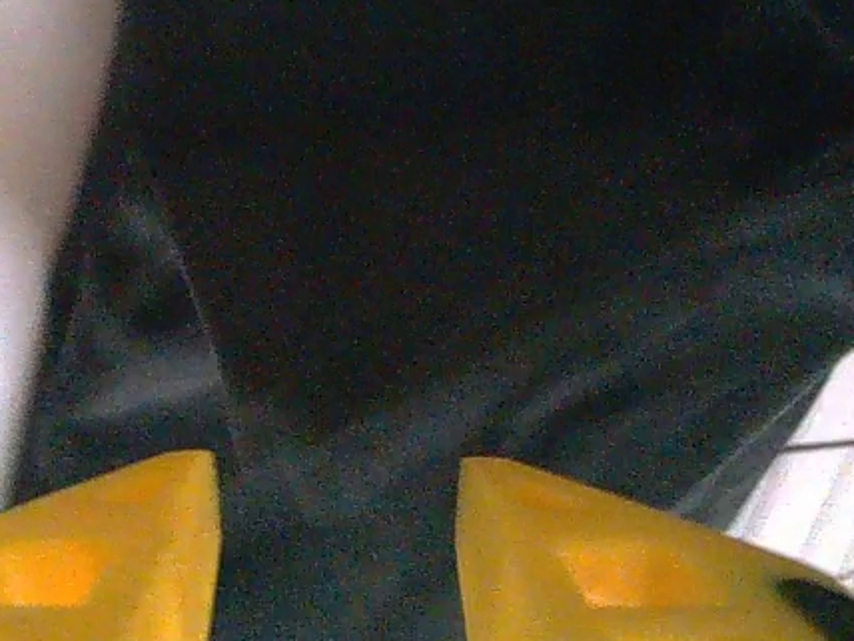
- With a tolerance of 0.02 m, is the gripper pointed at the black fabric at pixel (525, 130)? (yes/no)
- No.
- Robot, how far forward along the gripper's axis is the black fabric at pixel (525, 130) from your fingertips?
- That'd be 8.6 cm.
